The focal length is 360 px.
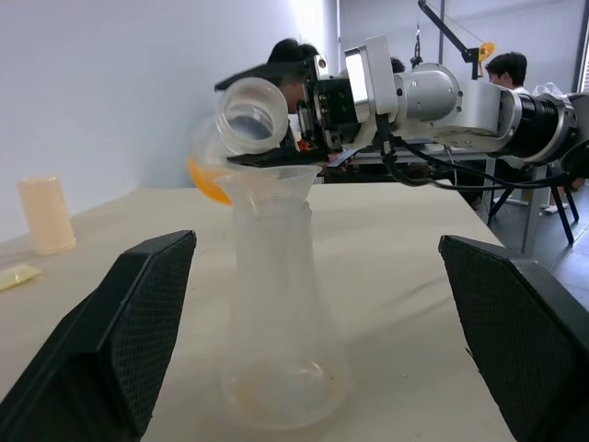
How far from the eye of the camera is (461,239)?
0.096m

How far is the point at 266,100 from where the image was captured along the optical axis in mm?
256

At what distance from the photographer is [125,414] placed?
0.208ft

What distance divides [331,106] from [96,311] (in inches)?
8.98

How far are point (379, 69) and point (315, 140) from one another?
67 millimetres

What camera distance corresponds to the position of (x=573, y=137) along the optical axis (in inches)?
12.66

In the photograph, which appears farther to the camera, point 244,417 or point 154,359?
point 244,417

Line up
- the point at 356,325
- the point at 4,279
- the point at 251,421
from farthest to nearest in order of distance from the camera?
the point at 4,279 > the point at 356,325 > the point at 251,421

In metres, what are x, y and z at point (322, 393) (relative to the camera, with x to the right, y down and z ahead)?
(0.019, 0.108, 0.224)

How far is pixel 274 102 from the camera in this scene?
0.255m

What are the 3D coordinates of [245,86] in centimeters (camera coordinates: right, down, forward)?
(-3.3, -9.3, 24.8)

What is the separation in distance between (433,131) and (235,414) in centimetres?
26.4

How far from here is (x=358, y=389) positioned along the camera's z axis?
224 mm

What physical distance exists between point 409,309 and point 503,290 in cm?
25.5

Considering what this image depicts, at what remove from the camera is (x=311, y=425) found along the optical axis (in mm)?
201

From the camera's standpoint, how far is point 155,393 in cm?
7.3

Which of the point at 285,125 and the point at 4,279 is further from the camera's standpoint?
the point at 4,279

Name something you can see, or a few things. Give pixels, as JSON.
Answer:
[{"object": "orange liquid", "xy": [207, 179]}, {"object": "clear bottle", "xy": [281, 304]}, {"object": "transparent funnel", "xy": [273, 179]}]
